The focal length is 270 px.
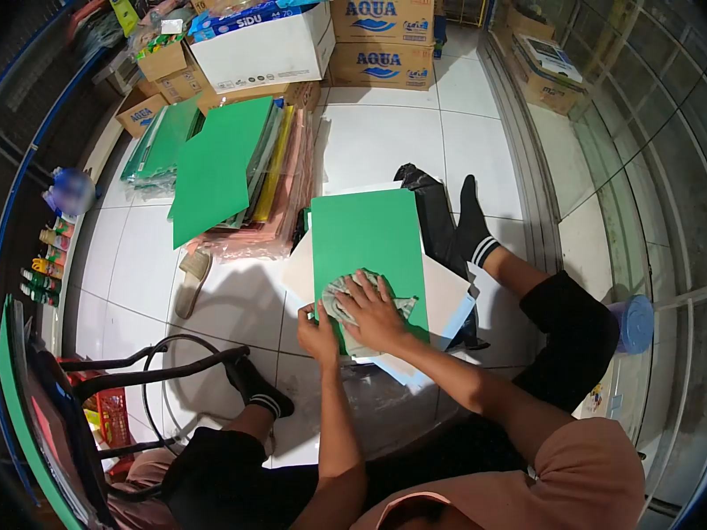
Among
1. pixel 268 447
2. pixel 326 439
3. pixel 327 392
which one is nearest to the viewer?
pixel 326 439

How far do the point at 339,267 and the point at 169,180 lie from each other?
2.141 feet

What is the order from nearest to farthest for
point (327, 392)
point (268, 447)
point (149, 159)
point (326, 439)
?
point (326, 439)
point (327, 392)
point (268, 447)
point (149, 159)

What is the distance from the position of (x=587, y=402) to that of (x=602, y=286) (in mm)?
274

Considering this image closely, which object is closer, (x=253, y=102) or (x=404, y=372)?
(x=404, y=372)

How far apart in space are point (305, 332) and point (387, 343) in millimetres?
148

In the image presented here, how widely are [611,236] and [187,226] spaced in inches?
40.27

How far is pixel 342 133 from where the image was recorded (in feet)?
2.581

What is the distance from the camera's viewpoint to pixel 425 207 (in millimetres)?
636

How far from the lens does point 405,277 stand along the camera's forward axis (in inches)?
20.64

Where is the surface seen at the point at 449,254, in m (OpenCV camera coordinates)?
(0.219, -0.024, 0.595)

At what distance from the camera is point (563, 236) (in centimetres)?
49.0

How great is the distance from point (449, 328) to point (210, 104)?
0.902m

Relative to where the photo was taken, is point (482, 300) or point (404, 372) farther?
point (482, 300)

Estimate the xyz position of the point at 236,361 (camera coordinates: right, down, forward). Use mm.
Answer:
(-284, 235, 586)

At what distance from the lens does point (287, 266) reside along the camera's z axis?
584 millimetres

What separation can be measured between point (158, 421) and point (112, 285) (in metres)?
0.581

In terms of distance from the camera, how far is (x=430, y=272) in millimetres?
522

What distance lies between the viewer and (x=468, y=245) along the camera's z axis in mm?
592

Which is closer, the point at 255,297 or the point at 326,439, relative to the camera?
the point at 326,439

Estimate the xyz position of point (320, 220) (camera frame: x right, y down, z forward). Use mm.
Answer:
(-71, -95, 576)

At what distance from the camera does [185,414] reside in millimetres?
614

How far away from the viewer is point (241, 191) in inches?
19.28
